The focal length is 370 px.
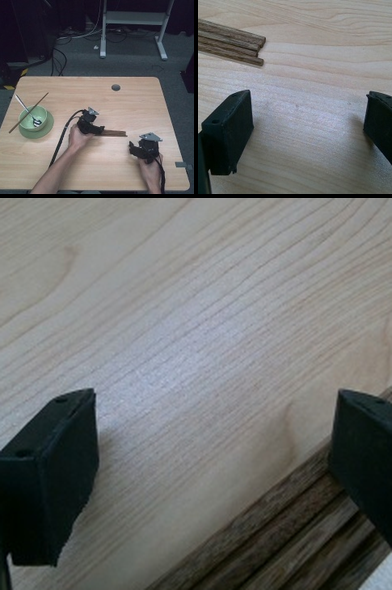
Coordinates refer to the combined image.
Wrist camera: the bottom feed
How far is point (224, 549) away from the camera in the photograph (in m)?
0.097

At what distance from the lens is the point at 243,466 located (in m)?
0.109

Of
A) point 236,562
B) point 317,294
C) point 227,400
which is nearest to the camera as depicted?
point 236,562

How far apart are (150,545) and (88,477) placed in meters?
0.027

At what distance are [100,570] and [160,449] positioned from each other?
3.6cm

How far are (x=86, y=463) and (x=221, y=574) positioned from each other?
0.045 metres

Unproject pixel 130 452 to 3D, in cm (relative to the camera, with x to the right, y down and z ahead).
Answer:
(-1.9, 1.7, 10.6)

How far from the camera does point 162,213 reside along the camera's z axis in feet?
0.478

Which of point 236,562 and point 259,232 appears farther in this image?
point 259,232

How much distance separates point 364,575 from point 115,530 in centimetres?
6.8

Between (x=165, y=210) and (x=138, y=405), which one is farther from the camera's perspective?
(x=165, y=210)

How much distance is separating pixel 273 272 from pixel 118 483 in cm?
9.5

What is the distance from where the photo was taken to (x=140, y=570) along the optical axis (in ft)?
0.310

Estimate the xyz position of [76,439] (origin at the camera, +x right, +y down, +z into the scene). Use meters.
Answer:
(-0.026, 0.010, 0.077)

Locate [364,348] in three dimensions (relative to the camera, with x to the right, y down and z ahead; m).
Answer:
(0.059, -0.016, 0.130)

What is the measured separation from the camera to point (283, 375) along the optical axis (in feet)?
0.401

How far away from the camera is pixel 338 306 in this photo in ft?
0.447

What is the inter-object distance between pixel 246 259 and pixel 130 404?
0.240 feet

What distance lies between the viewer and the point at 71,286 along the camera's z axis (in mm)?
127

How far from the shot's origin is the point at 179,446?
109 millimetres

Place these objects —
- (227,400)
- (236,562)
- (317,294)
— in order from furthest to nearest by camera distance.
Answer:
(317,294)
(227,400)
(236,562)

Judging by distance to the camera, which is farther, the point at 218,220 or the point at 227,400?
the point at 218,220

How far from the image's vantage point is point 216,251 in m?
0.141
